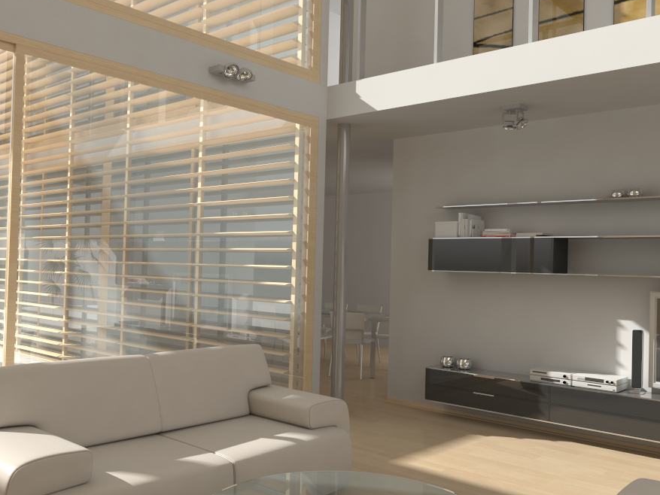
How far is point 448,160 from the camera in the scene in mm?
6470

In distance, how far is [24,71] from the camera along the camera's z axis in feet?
13.2

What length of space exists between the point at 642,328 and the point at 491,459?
1.62 m

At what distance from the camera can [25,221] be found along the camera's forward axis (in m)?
4.02

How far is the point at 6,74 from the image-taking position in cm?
397

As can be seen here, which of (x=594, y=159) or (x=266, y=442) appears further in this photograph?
(x=594, y=159)

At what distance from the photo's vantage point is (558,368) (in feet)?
18.6

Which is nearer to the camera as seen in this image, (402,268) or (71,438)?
(71,438)

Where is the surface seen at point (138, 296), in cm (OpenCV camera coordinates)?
(-132, 34, 461)

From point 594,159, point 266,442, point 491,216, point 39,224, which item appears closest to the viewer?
point 266,442

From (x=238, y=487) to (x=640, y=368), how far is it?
3.52 m

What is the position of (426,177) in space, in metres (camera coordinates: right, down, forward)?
(0.95, -0.70, 6.63)

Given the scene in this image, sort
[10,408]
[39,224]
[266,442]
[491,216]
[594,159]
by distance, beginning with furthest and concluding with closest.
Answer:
[491,216] → [594,159] → [39,224] → [266,442] → [10,408]

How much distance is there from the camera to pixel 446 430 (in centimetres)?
566

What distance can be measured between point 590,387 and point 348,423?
2.25 m

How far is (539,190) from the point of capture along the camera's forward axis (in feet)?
19.2

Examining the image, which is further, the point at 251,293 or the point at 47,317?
the point at 251,293

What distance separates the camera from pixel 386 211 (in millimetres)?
11684

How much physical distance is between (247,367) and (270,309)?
1357mm

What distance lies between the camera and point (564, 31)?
5.75 meters

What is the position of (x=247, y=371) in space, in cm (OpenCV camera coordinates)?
(-52, 78, 420)

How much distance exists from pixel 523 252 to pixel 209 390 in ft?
9.78

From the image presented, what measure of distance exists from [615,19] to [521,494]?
3823 millimetres
